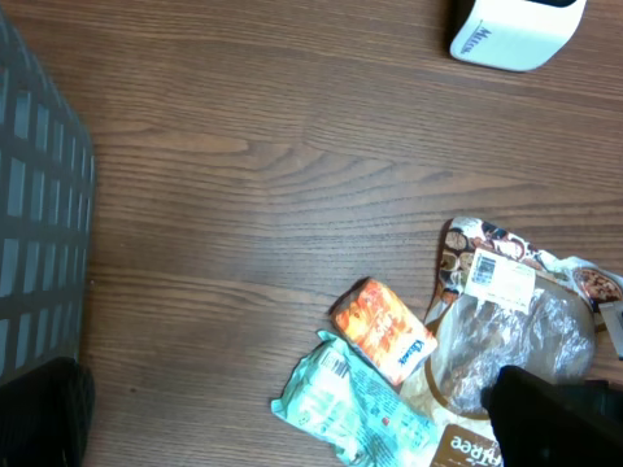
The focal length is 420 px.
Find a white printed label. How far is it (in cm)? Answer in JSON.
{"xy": [501, 278], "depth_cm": 34.2}
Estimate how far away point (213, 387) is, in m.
0.350
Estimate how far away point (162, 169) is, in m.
0.359
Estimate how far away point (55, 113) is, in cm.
24.4
